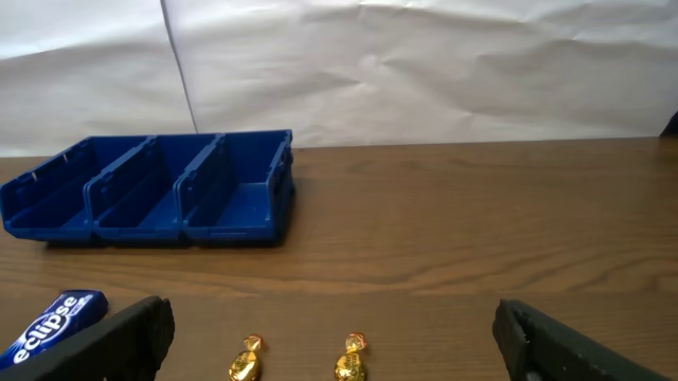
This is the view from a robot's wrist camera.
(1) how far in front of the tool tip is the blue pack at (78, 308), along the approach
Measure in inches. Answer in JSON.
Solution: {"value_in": 5}
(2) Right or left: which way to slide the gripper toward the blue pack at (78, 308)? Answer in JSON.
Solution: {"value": "left"}
